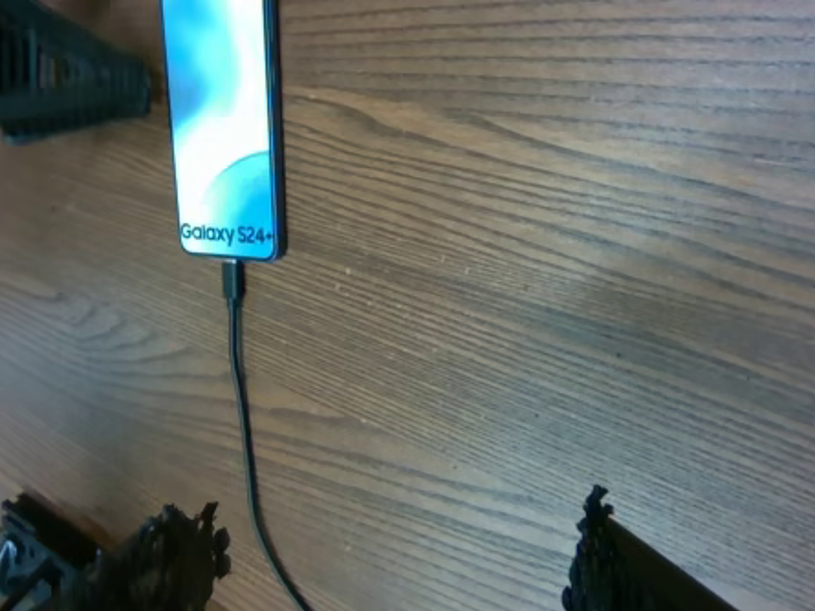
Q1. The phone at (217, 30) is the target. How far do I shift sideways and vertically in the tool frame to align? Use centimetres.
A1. 9.4 left and 8.4 up

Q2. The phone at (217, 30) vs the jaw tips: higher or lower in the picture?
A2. higher

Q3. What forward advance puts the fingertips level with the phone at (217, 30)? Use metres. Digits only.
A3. 0.264

